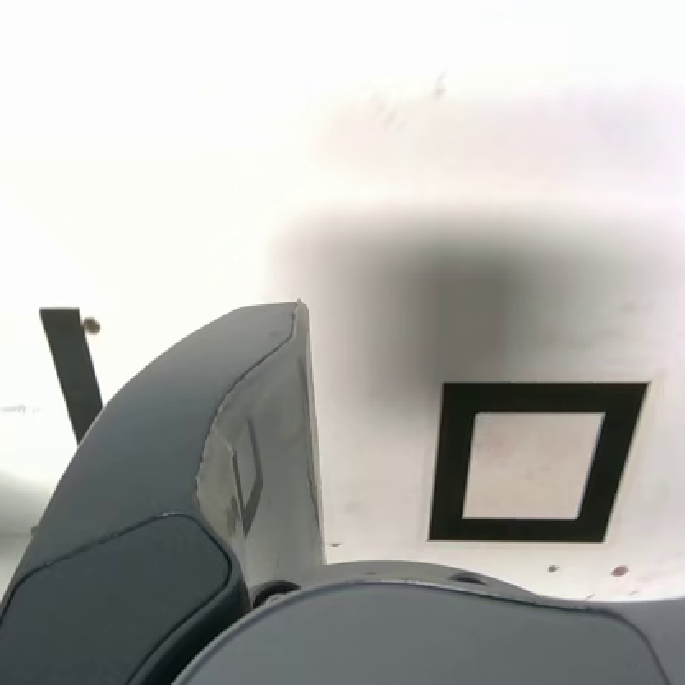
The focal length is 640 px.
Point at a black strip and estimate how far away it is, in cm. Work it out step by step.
Pixel: (618, 401)
Edge pixels: (437, 462), (625, 462)
Size in pixels = 625 − 437 = 188 px
Actual size ≈ 9.5 cm
Distance = focal length × actual size ÷ size in pixels = 640 × 9.5 ÷ 188 = 32.3 cm
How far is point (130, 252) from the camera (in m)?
0.284
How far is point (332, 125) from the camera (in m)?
0.251
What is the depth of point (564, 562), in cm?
36.6
